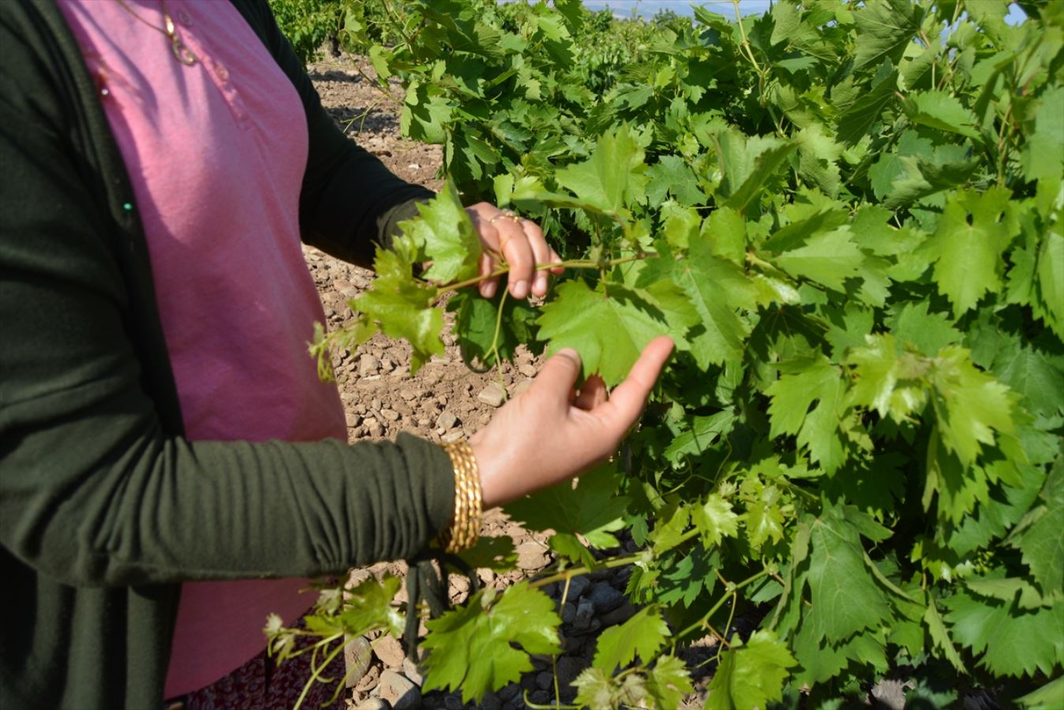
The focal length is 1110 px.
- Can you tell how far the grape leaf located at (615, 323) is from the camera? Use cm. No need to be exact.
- Maybe 71 cm.
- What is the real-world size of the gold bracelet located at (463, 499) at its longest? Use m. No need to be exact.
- About 0.06 m, I think.
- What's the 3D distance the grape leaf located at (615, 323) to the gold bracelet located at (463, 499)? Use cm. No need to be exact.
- 16 cm or so.
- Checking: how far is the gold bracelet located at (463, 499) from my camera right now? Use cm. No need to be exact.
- The depth is 64 cm.
